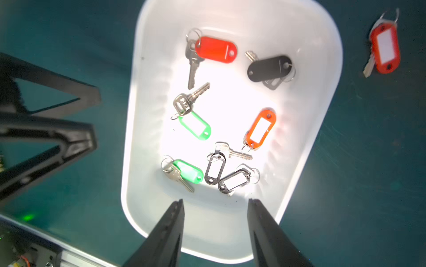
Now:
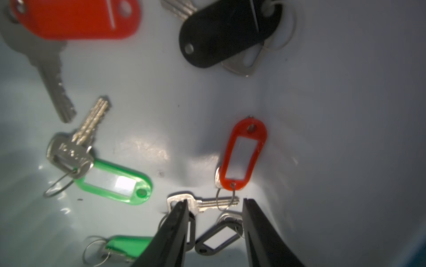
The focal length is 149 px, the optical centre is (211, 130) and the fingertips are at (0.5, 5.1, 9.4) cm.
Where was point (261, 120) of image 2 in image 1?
[274, 112]
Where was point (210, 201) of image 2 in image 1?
[236, 153]
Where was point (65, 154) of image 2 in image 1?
[182, 103]
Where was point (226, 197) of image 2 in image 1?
[246, 154]
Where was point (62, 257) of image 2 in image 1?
[153, 158]
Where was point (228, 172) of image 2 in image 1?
[251, 136]
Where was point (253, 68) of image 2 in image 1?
[275, 87]
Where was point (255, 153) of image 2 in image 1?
[267, 129]
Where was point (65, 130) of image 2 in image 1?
[186, 93]
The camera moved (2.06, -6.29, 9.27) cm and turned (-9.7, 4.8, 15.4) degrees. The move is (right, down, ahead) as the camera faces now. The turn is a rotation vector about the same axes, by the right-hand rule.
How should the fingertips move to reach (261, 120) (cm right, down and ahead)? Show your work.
Same point in image 1: (274, 112)
Lens distortion: small
With the camera's turn undone = (274, 112) rotated by (9.7, -4.8, -15.4) degrees = (252, 72)
Parallax in y = 72 - 120 = -48 px
Pixels from centre = 72 - 130 = -58 px
Depth = (focal length * move down - pixels from centre * move ahead) / parallax = (149 * (-6.29) - (-58) * 9.27) / (-48) = (-937.21 - (-537.66)) / (-48) = -399.55 / (-48) = 8.3 cm
Right of the camera = (x - centre x) * depth / focal length = (261 - 211) * 8.3 / 149 = 2.8 cm
Down from the camera = (y - centre y) * depth / focal length = (120 - 130) * 8.3 / 149 = -0.6 cm
From the fingertips = (right, down, depth) - fingertips = (2.8, -0.6, 8.3) - (0.5, 5.1, 9.4) = (2.3, -5.7, -1.1) cm
Between the fingers? no
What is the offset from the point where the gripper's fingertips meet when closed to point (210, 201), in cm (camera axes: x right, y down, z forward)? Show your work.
Same point in image 1: (236, 153)
Lens distortion: small
With the camera's turn undone = (236, 153) rotated by (9.7, -4.8, -15.4) degrees = (225, 122)
Parallax in y = 122 - 201 = -79 px
Pixels from centre = 122 - 130 = -8 px
Depth = (focal length * move down - pixels from centre * move ahead) / parallax = (149 * (-6.29) - (-8) * 9.27) / (-79) = (-937.21 - (-74.16)) / (-79) = -863.05 / (-79) = 10.9 cm
Right of the camera ~ -0.1 cm
Down from the camera ~ 4.9 cm
From the fingertips = (right, down, depth) - fingertips = (-0.1, 4.9, 10.9) - (0.5, 5.1, 9.4) = (-0.6, -0.2, 1.5) cm
Between the fingers? maybe
